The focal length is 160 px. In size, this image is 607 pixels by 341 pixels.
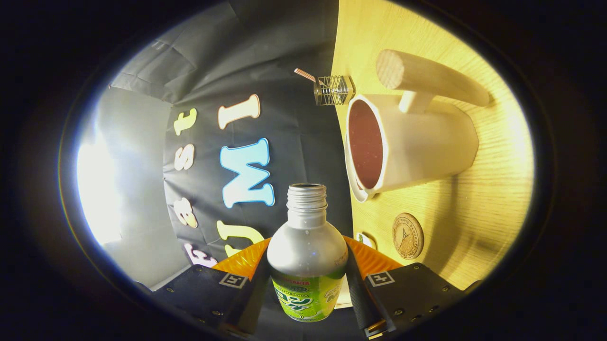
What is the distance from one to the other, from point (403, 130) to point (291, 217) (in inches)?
3.93

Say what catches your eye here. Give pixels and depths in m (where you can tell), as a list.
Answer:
- round cork coaster (408,235): 0.204 m
- small wire holder (334,90)
- long wooden handle (431,76)
- black cloth wall (284,57)
- silver bottle (307,251): 0.093 m
- white cup (417,147): 0.079 m

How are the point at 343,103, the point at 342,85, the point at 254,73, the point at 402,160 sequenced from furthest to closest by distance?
1. the point at 254,73
2. the point at 343,103
3. the point at 342,85
4. the point at 402,160

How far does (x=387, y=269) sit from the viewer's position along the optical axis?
0.245 feet

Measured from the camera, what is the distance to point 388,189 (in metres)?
0.108

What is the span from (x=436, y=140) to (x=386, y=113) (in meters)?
0.043

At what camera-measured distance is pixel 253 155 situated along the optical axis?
0.724 metres

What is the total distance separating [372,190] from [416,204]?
150 millimetres

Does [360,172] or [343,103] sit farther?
[343,103]

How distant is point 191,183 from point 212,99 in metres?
0.664

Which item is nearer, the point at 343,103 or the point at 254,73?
the point at 343,103

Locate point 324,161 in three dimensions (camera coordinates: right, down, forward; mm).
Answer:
(73, -77, 682)

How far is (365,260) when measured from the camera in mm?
91

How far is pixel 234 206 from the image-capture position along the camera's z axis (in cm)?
73.1

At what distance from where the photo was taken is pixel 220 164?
752 mm

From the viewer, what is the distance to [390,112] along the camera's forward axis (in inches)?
3.04

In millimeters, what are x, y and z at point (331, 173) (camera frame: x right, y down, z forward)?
(105, -14, 676)

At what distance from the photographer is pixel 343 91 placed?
38.3 centimetres
